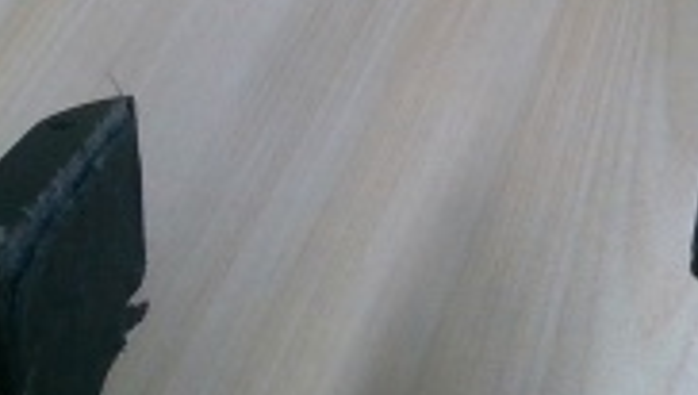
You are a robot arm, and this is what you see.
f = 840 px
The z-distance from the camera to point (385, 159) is 18 cm.
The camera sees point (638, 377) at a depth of 16 cm.
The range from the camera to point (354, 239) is 17 cm.
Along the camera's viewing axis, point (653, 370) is 16 cm out.
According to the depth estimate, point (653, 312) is 17 cm from the camera.
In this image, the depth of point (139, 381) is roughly 16 cm.
